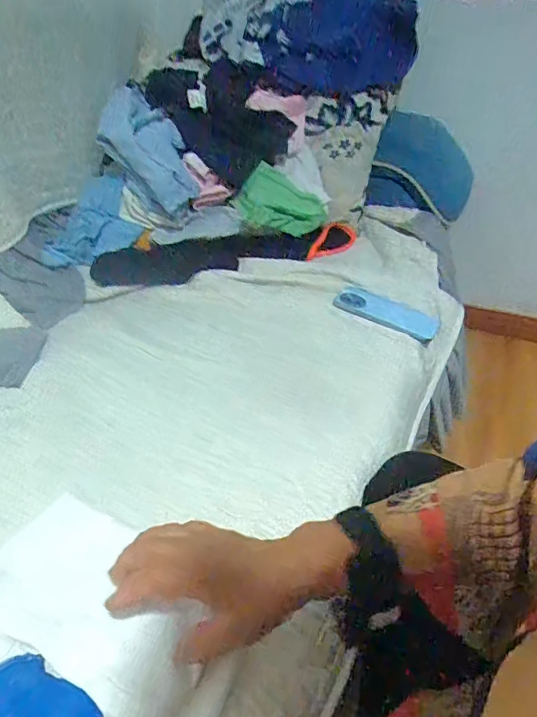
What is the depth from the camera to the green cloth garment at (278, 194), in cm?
91.9
